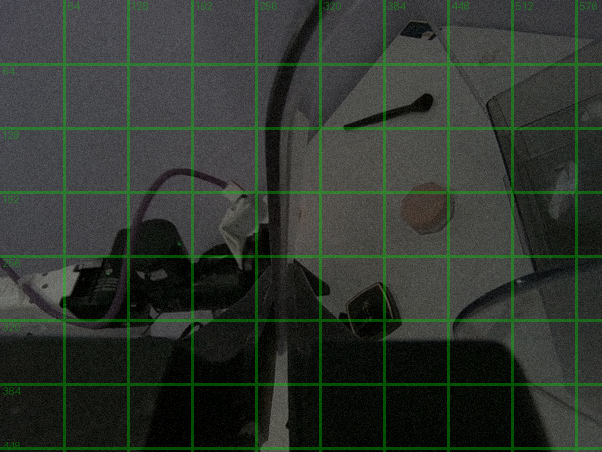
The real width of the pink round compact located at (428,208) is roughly 0.067 m.
